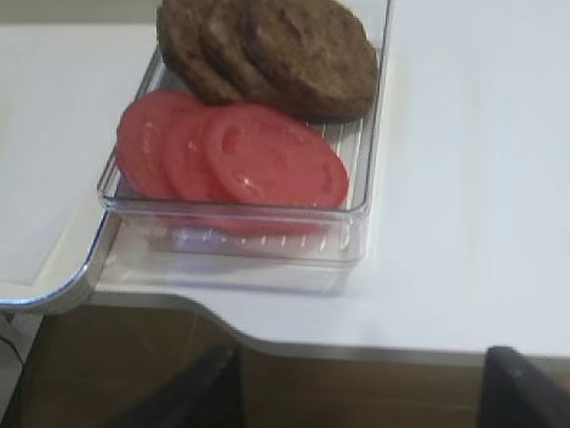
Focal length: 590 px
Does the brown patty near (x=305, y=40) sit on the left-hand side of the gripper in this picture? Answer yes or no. yes
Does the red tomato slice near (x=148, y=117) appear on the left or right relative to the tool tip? left
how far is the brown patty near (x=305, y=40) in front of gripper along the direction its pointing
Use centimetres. ~25.8 centimetres
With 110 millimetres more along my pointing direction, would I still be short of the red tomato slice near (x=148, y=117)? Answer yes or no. yes
